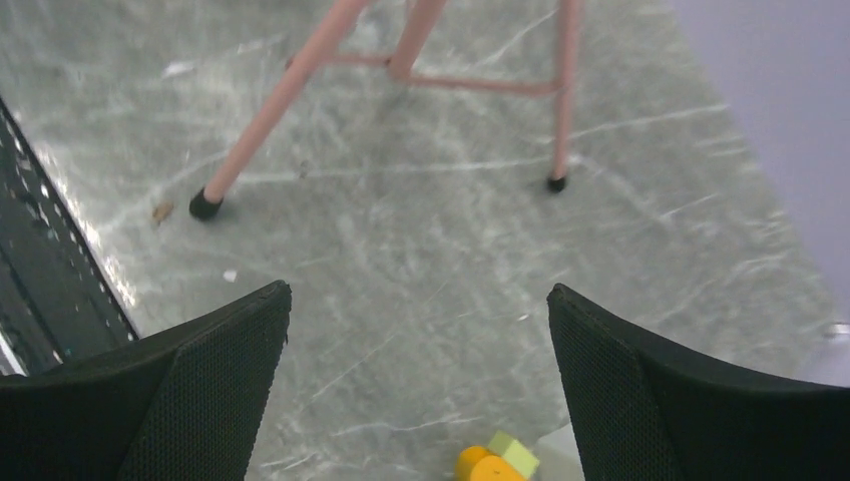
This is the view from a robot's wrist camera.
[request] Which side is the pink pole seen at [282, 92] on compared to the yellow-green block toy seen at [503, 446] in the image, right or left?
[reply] left
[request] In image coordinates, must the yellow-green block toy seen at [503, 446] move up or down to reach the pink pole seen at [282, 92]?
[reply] up
